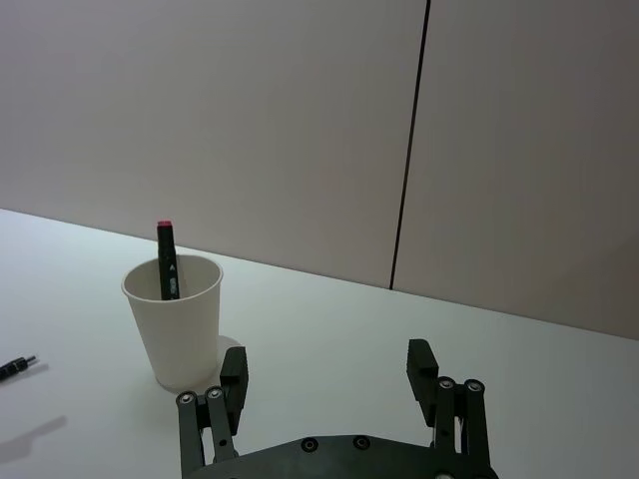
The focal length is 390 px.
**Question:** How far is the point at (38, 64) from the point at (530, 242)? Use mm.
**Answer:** Around 753 mm, point to point.

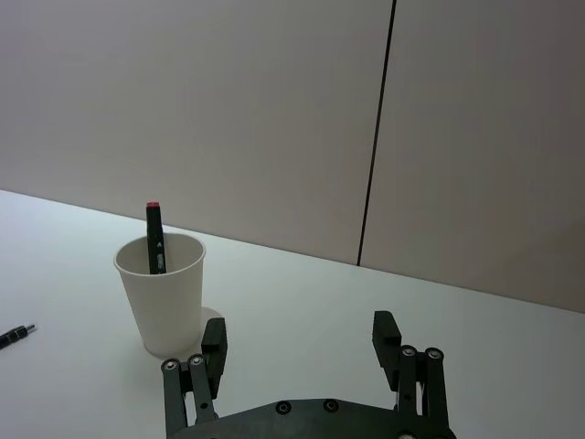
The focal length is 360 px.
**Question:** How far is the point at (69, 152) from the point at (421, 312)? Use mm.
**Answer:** Around 663 mm, point to point.

